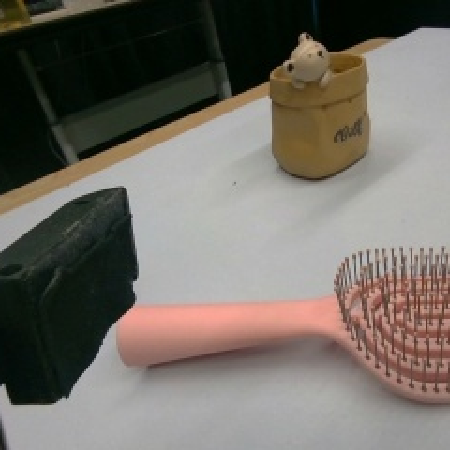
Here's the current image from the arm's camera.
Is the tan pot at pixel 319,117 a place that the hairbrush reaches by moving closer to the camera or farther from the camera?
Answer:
Farther.
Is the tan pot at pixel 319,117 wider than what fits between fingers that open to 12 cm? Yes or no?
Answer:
No.
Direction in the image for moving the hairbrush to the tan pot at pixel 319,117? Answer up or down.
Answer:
Up.
